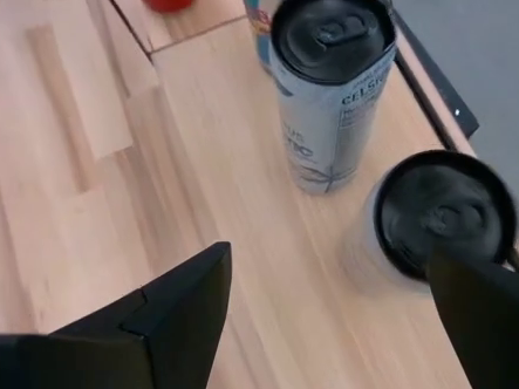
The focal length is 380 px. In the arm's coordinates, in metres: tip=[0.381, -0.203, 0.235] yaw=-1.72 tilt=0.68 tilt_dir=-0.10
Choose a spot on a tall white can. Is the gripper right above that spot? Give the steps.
Tall white can: at (330, 83)
Spot straight below the gripper: (324, 292)
Offset right in the image ≈ 0.001 m
Offset up in the image ≈ 0.074 m
Image right, in the arm's axes = (cos(yaw), sin(yaw)) = (cos(-1.72), sin(-1.72)) = (-0.149, -0.989)
Image up, in the arm's axes = (-sin(yaw), cos(yaw)) = (0.989, -0.149)
Move = offset right * image right + offset up * image up = 0.001 * (-0.149, -0.989) + 0.074 * (0.989, -0.149) = (0.073, -0.012) m
Target = tip + move = (0.381, -0.203) + (0.073, -0.012) = (0.454, -0.215) m
Length of the move = sqrt(0.073^2 + (-0.012)^2) = 0.074 m
Lined up (within 0.02 m)? 0.074 >= 0.02, so no
